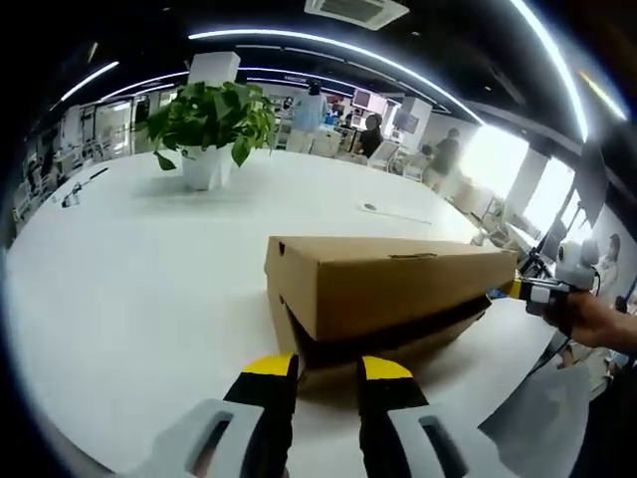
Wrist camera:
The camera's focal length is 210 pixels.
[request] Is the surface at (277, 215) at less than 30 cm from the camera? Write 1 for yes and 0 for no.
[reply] 0
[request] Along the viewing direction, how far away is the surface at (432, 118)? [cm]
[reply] Looks like 406.9 cm.
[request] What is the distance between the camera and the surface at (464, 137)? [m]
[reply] About 3.549 m.
